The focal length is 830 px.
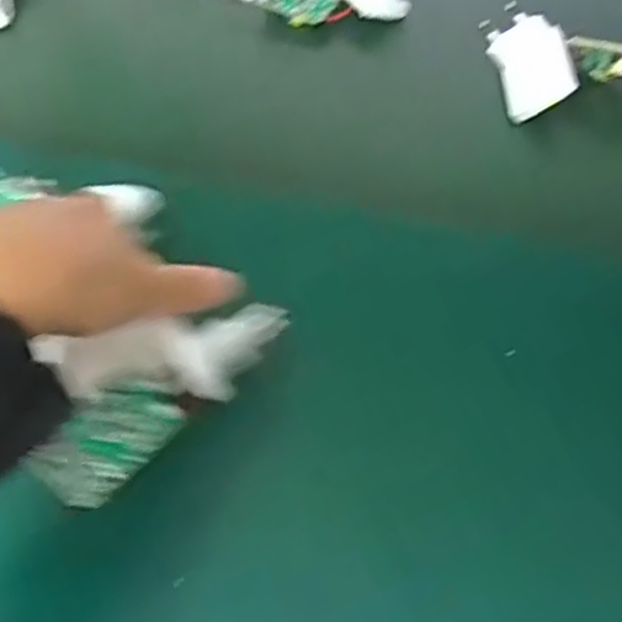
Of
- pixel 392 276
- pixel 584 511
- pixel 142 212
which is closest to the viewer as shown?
pixel 142 212

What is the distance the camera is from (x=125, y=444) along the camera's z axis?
0.36 m

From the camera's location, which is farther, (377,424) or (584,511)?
(377,424)

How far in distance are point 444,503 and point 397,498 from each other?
2.8 cm

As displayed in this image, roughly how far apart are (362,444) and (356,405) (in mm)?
23

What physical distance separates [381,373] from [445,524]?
0.313 ft

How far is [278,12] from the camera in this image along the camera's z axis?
553 millimetres

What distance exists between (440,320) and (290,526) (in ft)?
0.51

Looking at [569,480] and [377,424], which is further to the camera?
[377,424]

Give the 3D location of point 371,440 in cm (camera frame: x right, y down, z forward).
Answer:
(3.7, 7.9, 51.3)

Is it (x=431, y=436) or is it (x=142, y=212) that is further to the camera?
(x=431, y=436)

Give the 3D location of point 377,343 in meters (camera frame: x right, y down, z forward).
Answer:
(0.041, 0.020, 0.513)

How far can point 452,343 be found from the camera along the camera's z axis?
0.50 metres

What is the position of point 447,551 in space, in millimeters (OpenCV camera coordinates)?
(80, 140, 492)

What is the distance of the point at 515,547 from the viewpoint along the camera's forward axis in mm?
479

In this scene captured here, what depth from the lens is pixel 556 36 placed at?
1.627 feet

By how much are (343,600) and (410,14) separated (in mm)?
380

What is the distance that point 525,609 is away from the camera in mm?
472

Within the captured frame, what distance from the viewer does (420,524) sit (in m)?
0.50

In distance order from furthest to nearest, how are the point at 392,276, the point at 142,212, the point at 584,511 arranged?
the point at 392,276 → the point at 584,511 → the point at 142,212

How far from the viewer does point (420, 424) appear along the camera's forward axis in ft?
1.66

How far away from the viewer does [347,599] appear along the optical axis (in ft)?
1.63

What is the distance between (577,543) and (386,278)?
18.4 centimetres
